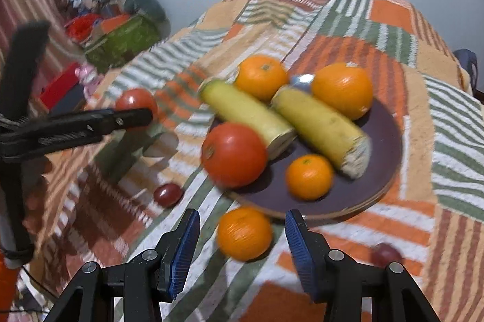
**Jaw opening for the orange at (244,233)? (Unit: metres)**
Around 0.04 m.

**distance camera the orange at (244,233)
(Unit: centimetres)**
Around 13 cm.

